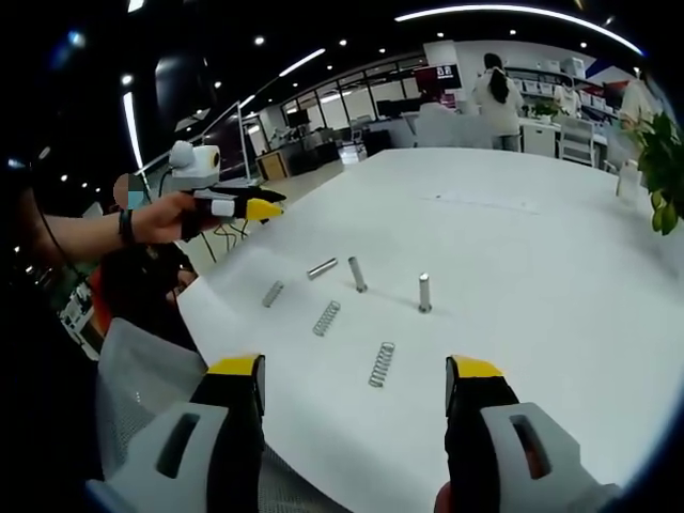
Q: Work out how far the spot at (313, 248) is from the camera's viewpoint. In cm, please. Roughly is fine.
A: 48 cm
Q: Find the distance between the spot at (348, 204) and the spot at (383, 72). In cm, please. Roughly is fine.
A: 586 cm
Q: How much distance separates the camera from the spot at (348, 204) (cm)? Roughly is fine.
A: 62 cm
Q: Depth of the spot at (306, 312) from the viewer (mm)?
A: 334 mm
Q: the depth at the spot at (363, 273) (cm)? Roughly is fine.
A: 37 cm
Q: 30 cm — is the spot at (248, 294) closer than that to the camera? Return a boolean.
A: False
